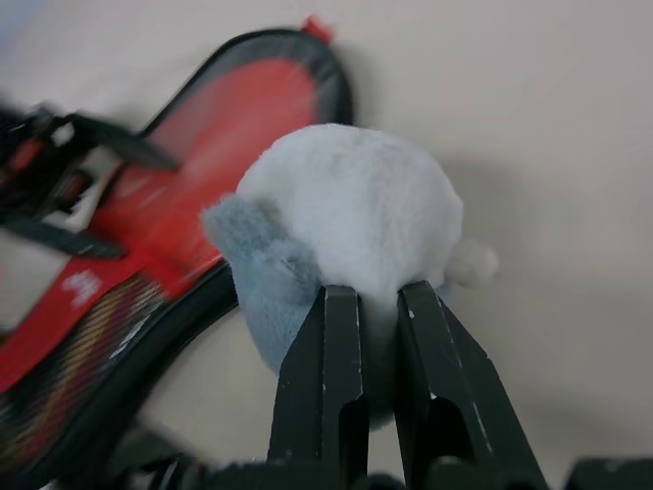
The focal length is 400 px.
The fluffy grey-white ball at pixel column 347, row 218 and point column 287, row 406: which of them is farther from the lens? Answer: The fluffy grey-white ball at pixel column 347, row 218, it's more distant.
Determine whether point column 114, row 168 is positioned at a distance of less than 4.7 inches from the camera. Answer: No.
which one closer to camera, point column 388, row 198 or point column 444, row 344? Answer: Pretty sure it's point column 444, row 344.
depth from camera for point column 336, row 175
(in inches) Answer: 3.7 inches, roughly.
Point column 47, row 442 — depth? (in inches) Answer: It's 7.5 inches away.
